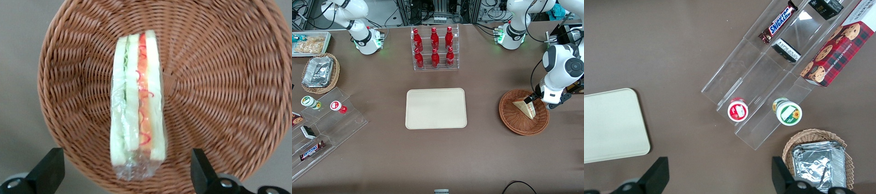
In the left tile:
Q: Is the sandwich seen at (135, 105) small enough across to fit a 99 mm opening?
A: Yes.
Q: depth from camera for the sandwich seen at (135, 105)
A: Around 201 mm.
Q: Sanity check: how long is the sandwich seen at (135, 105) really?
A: Around 151 mm.
